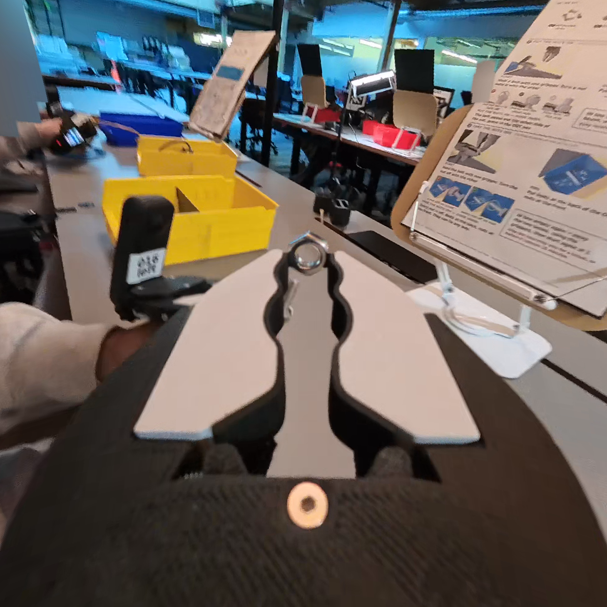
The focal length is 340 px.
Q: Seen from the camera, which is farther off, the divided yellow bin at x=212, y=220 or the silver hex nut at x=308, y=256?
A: The divided yellow bin.
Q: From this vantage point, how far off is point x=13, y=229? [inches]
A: About 37.7 in.
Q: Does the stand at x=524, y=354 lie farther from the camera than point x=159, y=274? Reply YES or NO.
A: YES.
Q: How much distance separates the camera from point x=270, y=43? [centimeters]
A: About 116.9 cm.
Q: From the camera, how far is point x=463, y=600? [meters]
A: About 0.045 m.
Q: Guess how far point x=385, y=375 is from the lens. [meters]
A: About 0.078 m.
